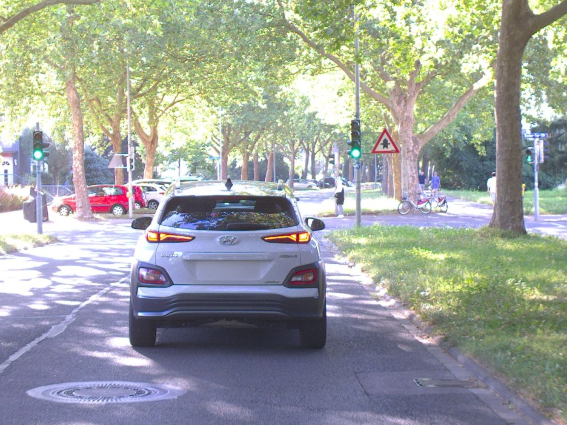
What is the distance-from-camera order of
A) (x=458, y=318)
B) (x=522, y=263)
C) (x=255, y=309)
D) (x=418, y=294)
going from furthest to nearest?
(x=522, y=263), (x=418, y=294), (x=458, y=318), (x=255, y=309)

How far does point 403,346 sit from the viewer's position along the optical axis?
13.9 meters

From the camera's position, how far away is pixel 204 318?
12.7m

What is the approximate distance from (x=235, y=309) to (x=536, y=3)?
20.2 m

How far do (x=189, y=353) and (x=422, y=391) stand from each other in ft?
9.64

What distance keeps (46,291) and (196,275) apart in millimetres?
8377

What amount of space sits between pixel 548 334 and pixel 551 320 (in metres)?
1.16

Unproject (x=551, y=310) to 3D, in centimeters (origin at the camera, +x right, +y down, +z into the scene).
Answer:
(269, 98, 1475)

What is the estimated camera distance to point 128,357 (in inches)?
511

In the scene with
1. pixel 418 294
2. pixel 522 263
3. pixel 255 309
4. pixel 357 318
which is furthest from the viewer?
pixel 522 263

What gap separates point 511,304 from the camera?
52.4 feet

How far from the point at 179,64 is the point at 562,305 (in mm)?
58381

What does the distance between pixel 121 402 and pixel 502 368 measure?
3.04 metres

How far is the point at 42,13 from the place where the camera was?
4288 cm

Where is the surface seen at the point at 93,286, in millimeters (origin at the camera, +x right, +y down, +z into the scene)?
(-2835, 1098, 21752)

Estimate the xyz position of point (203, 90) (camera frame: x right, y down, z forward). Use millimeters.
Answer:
(-4361, -6578, 79284)

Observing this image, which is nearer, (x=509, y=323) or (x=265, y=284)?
(x=265, y=284)

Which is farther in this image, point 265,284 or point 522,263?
point 522,263

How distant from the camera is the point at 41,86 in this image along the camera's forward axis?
60756 mm

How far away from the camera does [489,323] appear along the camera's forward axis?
1445 centimetres

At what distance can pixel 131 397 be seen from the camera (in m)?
10.6

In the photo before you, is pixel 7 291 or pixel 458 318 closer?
pixel 458 318

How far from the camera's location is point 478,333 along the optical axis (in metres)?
13.6
